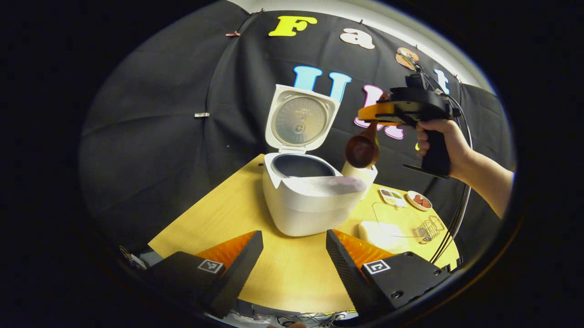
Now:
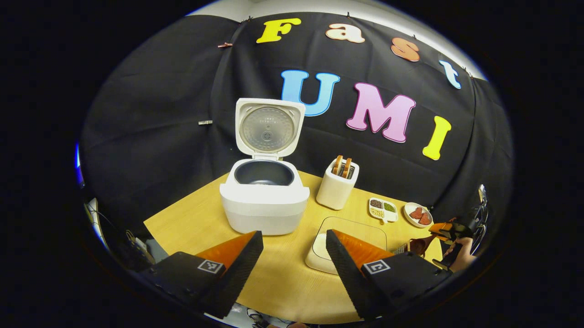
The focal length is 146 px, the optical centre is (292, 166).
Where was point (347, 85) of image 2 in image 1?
[356, 86]
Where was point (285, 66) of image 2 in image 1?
[298, 61]
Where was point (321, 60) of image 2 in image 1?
[335, 60]
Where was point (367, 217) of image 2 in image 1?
[384, 204]
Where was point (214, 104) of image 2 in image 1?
[213, 95]
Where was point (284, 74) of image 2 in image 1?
[297, 69]
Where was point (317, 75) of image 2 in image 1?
[331, 74]
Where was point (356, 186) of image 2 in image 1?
hidden
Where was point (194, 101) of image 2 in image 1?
[192, 90]
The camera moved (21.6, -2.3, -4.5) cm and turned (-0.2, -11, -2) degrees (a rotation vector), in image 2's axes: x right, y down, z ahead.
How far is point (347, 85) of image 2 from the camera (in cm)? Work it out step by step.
Same point in image 1: (356, 86)
Lens distortion: too large to triangulate
Estimated depth ≈ 61.3 cm
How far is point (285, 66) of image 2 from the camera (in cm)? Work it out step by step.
Same point in image 1: (298, 61)
Lens distortion: too large to triangulate
Estimated depth ≈ 65.3 cm
